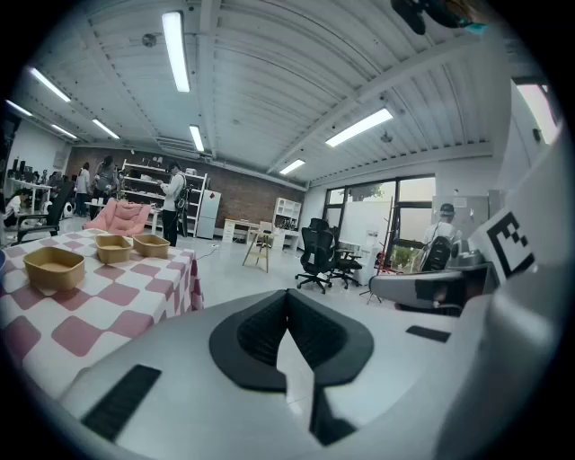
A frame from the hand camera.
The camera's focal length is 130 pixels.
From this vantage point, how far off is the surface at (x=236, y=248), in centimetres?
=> 383.9 centimetres
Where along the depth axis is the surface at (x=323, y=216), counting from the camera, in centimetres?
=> 514.1 centimetres
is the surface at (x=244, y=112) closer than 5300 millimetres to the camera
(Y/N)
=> Y
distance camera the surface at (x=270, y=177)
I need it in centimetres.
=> 520.0 centimetres
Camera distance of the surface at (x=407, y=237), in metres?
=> 2.643 metres
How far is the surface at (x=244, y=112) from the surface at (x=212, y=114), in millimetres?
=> 718 millimetres
